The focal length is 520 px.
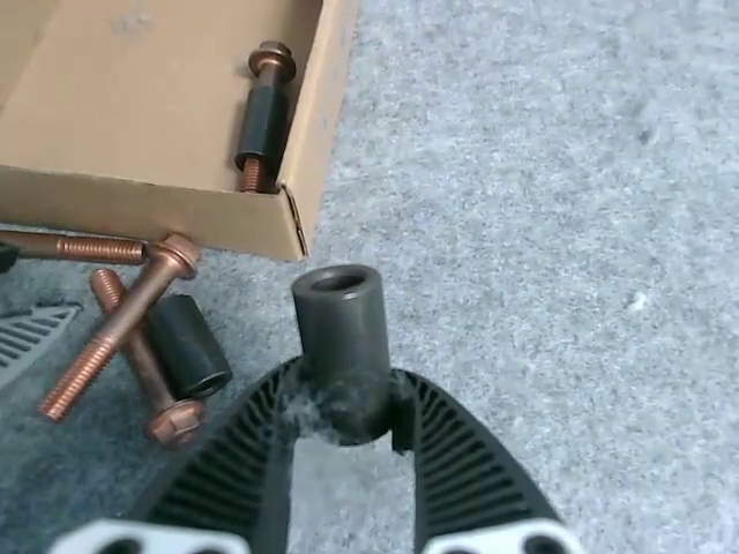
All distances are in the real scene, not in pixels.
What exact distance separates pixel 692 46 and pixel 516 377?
0.653ft

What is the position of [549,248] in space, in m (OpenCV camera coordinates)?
(0.068, -0.012, 0.214)

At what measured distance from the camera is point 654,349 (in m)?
0.199

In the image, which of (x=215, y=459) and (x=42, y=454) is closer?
(x=215, y=459)

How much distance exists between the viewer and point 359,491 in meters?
0.176

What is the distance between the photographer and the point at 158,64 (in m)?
0.242

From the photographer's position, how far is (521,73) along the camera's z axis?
0.823 ft

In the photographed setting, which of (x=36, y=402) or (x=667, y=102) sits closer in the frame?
(x=36, y=402)

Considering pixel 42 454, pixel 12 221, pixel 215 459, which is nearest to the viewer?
pixel 215 459

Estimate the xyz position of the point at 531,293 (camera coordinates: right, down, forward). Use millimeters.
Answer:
(59, 6, 206)

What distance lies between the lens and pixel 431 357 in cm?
19.5

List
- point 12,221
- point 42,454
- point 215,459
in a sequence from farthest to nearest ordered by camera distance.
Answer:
point 12,221 → point 42,454 → point 215,459

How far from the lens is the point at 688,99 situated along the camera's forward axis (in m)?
0.248

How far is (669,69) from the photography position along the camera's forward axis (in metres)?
0.255

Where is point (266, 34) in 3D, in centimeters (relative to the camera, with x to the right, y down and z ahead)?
(-5.6, -11.7, 25.2)

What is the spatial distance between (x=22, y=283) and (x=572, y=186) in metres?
0.226

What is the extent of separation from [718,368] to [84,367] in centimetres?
22.9

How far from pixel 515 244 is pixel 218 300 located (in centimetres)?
12.1

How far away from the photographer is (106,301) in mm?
192

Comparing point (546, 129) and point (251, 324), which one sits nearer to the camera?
point (251, 324)

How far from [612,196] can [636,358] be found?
71 mm

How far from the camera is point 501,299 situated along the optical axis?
0.671 ft

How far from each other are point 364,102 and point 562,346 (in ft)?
0.455
